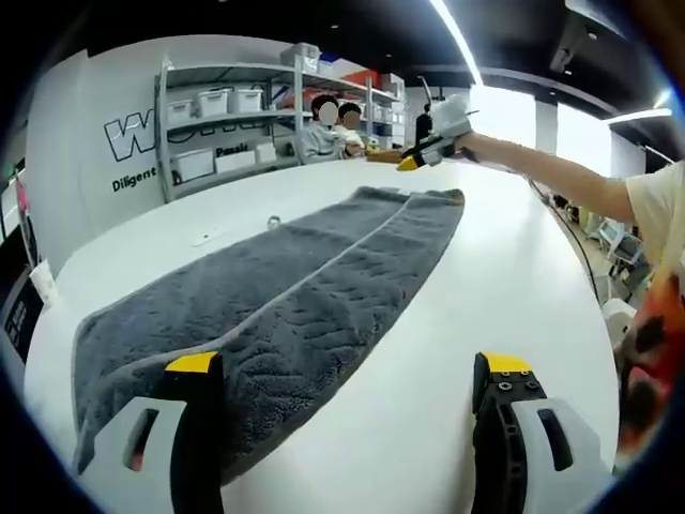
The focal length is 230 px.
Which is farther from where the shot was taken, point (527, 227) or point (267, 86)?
point (267, 86)

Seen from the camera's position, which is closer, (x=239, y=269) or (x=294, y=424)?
(x=294, y=424)

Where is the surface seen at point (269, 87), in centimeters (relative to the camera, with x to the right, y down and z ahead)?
(-101.4, -221.5, 224.2)

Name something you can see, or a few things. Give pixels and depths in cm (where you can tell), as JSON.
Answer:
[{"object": "white table", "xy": [503, 268], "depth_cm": 23.6}, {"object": "long grey towel", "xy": [289, 289], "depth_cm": 20.1}, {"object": "small ring", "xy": [275, 222]}]

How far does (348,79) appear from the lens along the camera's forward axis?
11.036ft

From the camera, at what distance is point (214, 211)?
482 millimetres

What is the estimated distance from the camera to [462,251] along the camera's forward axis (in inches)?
10.92

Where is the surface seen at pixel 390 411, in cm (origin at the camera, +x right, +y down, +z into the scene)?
(2.6, 9.2, 10.9)

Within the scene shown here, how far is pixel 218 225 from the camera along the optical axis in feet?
1.282

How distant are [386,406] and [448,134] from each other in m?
0.426

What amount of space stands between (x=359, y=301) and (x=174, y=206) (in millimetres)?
785

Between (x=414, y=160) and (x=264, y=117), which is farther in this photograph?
(x=264, y=117)

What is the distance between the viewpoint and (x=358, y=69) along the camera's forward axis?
341.8cm

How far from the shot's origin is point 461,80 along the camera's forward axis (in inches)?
146.47

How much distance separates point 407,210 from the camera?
1.282 feet

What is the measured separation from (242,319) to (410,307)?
0.143 metres

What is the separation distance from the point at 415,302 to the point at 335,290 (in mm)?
73

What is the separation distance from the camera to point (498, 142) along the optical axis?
12.53 inches
